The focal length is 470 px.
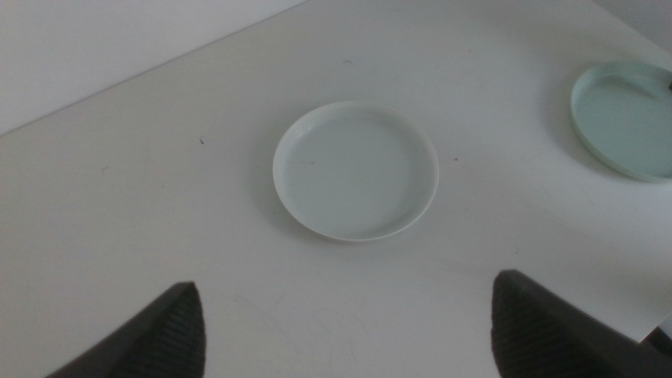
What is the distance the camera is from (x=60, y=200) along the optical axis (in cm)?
54.0

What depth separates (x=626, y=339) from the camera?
8.3 centimetres

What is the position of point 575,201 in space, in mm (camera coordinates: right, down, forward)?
(264, 11, 537)

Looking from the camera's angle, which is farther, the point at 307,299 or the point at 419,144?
the point at 419,144

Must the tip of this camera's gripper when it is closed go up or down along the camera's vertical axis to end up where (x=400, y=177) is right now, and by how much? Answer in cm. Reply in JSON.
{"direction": "up", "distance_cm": 4.4}

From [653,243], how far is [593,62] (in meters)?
0.27

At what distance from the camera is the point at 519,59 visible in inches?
25.97

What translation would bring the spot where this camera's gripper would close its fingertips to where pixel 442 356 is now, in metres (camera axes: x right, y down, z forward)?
(0.091, 0.127, 0.329)

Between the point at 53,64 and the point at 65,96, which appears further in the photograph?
the point at 65,96

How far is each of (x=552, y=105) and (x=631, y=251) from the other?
0.682ft

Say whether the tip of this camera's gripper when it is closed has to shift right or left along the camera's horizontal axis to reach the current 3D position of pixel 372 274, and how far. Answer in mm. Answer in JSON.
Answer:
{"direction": "right", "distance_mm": 28}

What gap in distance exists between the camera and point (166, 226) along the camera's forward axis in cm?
52.3

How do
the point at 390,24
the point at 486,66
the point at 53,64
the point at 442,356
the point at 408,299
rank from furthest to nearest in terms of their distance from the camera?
the point at 390,24
the point at 486,66
the point at 53,64
the point at 408,299
the point at 442,356

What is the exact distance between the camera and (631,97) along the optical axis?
2.017 feet

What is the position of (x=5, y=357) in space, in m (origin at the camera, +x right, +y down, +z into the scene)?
(-0.318, 0.158, 0.449)

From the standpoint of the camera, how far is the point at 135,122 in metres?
0.60

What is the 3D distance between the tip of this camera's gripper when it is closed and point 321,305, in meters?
0.37

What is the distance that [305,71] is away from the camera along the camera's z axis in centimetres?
65.1

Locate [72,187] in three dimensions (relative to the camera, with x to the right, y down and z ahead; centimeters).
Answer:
(-30.9, -0.5, 55.0)

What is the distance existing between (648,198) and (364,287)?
33.7 cm

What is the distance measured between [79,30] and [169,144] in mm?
160

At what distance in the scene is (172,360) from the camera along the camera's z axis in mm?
98

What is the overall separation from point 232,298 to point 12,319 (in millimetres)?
216

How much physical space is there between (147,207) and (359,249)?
243 millimetres

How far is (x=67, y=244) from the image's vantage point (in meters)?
0.51

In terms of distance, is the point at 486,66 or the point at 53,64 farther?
the point at 486,66

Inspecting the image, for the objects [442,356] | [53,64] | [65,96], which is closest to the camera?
[442,356]
